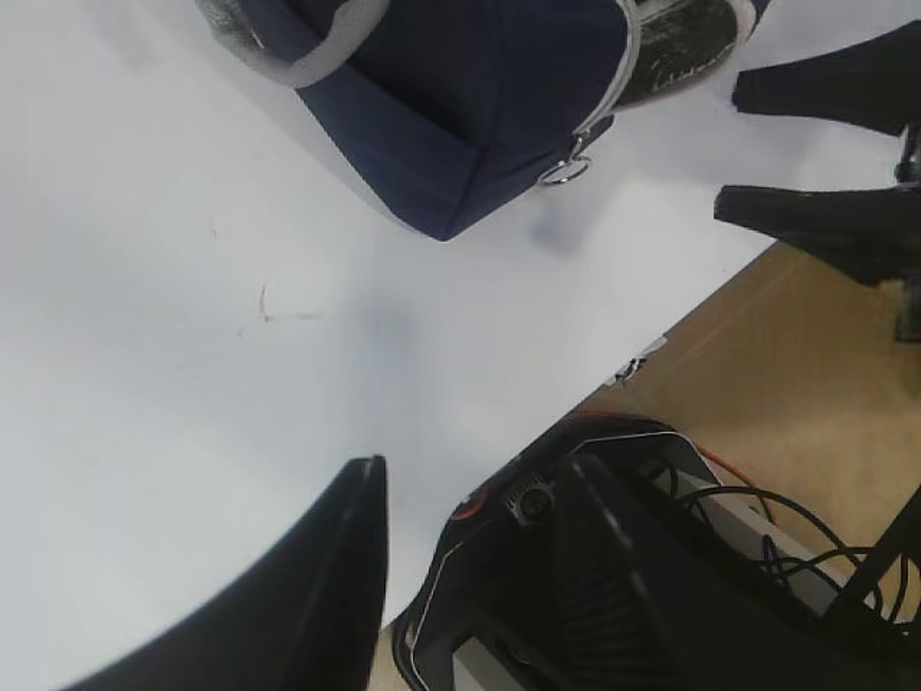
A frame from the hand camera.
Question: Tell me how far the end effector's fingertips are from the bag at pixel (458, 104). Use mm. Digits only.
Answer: 190

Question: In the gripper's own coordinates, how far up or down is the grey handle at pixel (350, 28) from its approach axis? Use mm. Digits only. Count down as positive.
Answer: -79

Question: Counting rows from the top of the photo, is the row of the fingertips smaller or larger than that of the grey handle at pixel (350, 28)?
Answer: larger

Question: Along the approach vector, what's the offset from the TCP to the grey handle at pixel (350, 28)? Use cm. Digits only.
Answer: 16.8

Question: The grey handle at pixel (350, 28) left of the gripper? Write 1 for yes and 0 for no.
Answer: 1

